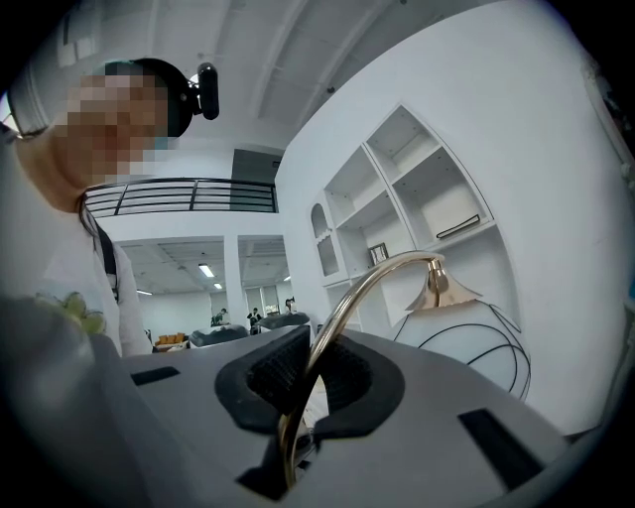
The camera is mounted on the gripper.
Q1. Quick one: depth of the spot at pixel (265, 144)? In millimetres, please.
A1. roughly 3411 mm

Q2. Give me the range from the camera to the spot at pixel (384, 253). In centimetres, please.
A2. roughly 88.7 cm

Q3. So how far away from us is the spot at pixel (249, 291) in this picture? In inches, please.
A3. roughly 215.2 in

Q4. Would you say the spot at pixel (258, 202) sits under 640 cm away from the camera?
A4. yes

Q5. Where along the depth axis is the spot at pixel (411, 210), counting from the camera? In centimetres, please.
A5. roughly 59.1 cm

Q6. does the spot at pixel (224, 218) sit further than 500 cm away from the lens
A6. no

